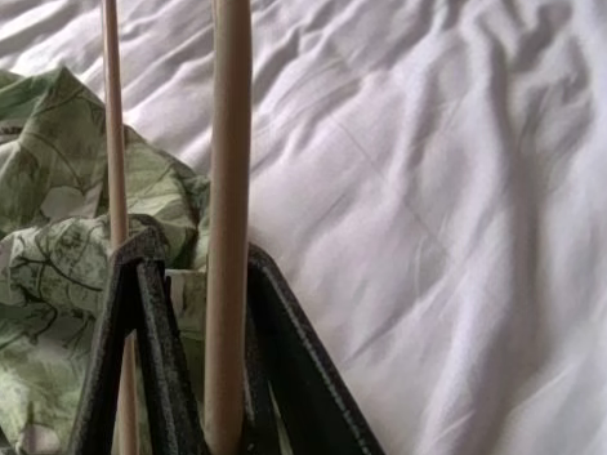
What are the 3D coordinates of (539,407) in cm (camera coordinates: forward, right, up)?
(36.6, 9.5, -7.6)

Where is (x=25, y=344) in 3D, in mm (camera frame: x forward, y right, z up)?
(399, -141, -59)

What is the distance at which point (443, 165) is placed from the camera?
1.533ft

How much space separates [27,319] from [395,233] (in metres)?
0.194

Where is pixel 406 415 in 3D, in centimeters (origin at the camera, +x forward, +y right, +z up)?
(36.9, 4.3, -8.2)

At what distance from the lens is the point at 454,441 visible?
35.9cm

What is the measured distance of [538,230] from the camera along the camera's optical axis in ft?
1.410

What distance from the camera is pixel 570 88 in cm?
49.4

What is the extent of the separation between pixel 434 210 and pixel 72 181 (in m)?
0.199

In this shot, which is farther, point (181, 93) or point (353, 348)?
point (181, 93)

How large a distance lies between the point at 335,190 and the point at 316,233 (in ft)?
0.105

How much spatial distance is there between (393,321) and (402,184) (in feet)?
0.293

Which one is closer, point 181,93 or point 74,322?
point 74,322

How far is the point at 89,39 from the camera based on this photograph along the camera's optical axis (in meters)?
0.609

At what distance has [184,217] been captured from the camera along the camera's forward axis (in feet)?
1.498

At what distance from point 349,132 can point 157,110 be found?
13.1cm

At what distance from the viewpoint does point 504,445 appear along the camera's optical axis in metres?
0.355

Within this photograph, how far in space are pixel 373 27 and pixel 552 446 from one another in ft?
0.990

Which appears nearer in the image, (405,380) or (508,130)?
(405,380)

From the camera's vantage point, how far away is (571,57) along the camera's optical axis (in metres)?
0.510

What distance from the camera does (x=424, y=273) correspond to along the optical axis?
1.379 ft
